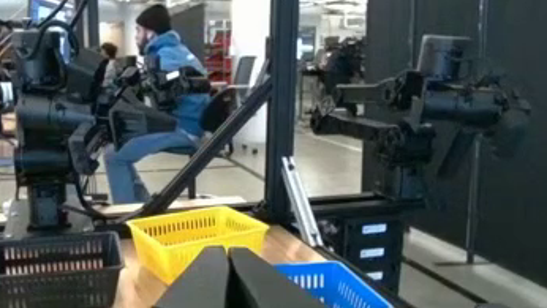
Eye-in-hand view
Is it the spot at <413, 15> or the spot at <26, 242> that's farther from the camera? -> The spot at <413, 15>.
Tell me how far into the scene the spot at <353, 212> sits, measured from the camera. In inches, please. -> 35.1 in.
Depth estimate for the spot at <212, 32>, please. In inches, please. -> 153.8 in.
Answer this for the image: the spot at <223, 278> closer to the camera than the spot at <7, 299>? -> Yes.
How far into the scene is the spot at <179, 187>, counting from the camera? In inches, please. -> 29.9 in.
